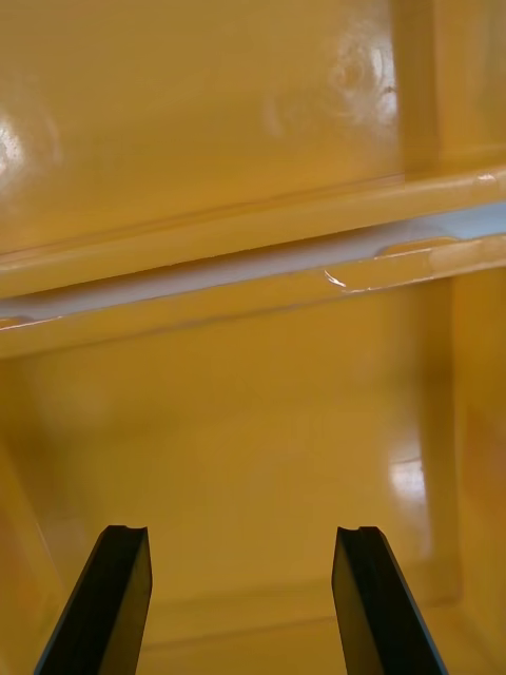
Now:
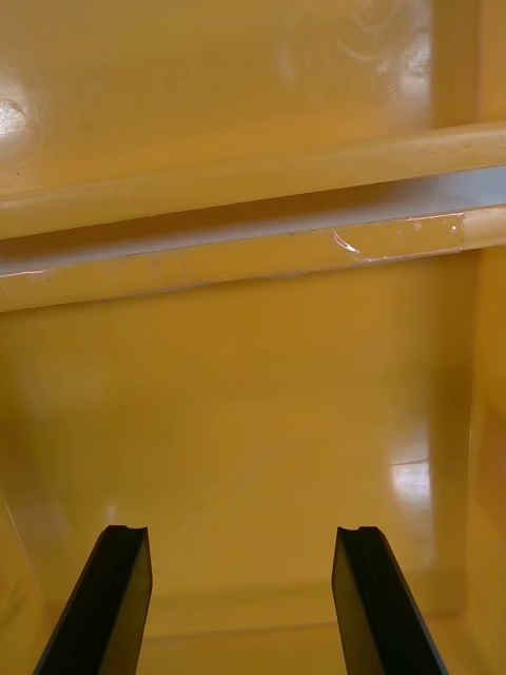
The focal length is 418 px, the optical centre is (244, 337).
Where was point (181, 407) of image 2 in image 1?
[195, 424]
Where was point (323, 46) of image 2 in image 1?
[304, 106]
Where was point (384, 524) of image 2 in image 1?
[382, 523]
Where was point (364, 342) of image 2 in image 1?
[355, 357]
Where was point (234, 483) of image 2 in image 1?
[246, 490]
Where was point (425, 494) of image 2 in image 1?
[419, 489]
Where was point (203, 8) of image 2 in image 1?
[200, 80]
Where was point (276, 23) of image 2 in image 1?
[263, 89]
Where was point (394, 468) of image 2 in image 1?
[390, 468]
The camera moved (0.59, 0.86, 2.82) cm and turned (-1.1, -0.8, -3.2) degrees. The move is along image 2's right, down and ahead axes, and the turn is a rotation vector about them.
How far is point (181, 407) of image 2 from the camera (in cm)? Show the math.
Same point in image 1: (195, 424)
Lens distortion: small
Without the rotation = (195, 424) rotated by (1.1, 0.8, 3.2) degrees = (197, 413)
Parallax in x = 197 − 181 = 16 px
Pixels from centre = 197 − 244 = -47 px
Depth = (focal length × move right − pixels from centre × move ahead) / parallax = (418 × 0.59 − (-47) × 2.82) / 16 = (246.62 − (-132.54)) / 16 = 379.16 / 16 = 23.7 cm
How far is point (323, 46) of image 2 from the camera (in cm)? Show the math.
Same point in image 1: (304, 106)
Lens distortion: small
Without the rotation = (304, 106) rotated by (1.1, 0.8, 3.2) degrees = (324, 99)
Parallax in y = 99 − 46 = 53 px
Pixels from centre = 99 − 337 = -238 px
Depth = (focal length × move down − pixels from centre × move ahead) / parallax = (418 × 0.86 − (-238) × 2.82) / 53 = (359.48 − (-671.16)) / 53 = 1030.64 / 53 = 19.4 cm
